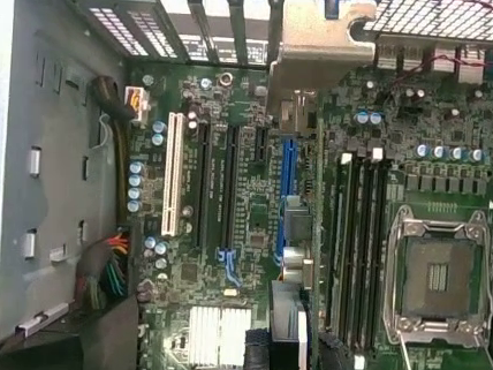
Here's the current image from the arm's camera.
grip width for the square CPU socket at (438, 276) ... 5.0cm
